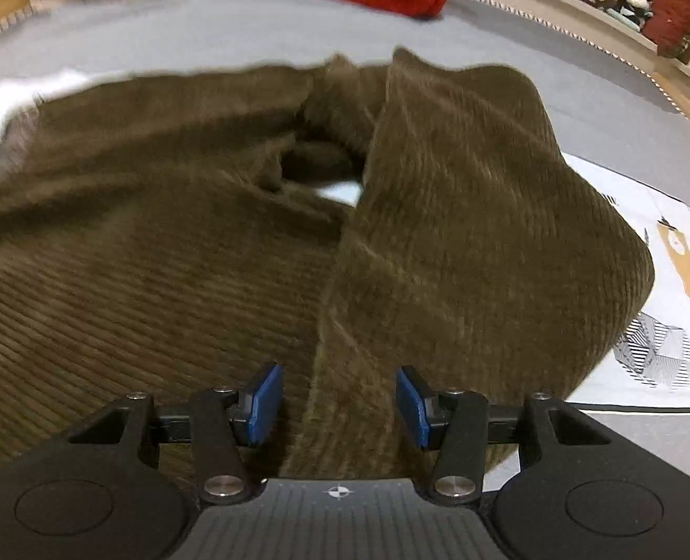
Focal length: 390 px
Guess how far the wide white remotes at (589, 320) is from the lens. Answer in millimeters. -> Can't see any wide white remotes
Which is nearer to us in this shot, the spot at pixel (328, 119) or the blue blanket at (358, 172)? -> Not visible
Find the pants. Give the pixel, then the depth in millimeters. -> (186, 243), 220 millimetres
